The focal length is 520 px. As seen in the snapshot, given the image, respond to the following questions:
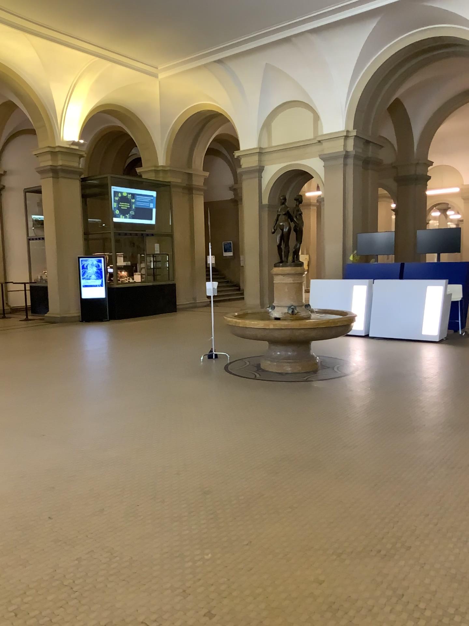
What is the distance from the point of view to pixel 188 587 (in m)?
2.56

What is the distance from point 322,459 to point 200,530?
4.50 feet

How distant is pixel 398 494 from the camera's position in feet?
11.4

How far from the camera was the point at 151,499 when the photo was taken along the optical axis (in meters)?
3.50

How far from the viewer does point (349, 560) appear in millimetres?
2740

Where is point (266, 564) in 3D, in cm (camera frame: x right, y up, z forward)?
(17, -135, 272)

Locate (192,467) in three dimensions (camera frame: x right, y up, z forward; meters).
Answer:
(-0.31, -1.24, 4.02)

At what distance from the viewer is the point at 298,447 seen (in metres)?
4.37

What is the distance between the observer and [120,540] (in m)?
2.98

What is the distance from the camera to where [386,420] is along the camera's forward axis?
16.1ft

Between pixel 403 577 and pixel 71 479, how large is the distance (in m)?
2.40

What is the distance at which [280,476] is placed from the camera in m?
3.81

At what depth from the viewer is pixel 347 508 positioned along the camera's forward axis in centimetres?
329

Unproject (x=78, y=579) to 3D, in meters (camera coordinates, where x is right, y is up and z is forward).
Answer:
(-0.79, -1.38, 2.63)
